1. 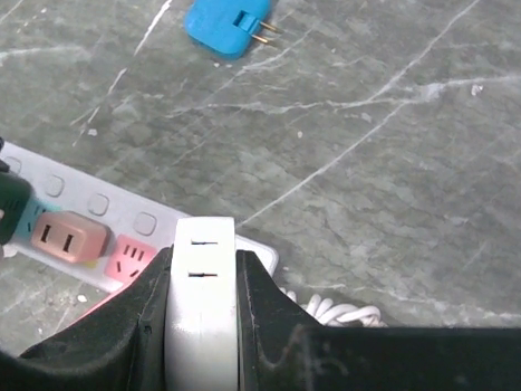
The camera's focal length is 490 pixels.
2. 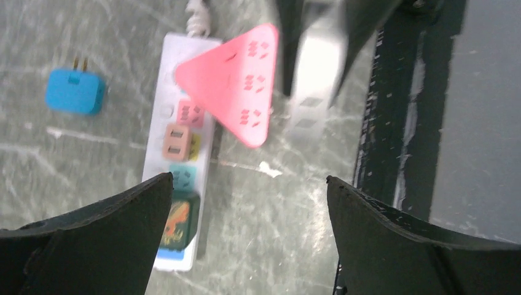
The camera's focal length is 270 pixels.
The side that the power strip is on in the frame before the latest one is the left.
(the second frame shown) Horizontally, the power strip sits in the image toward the left.
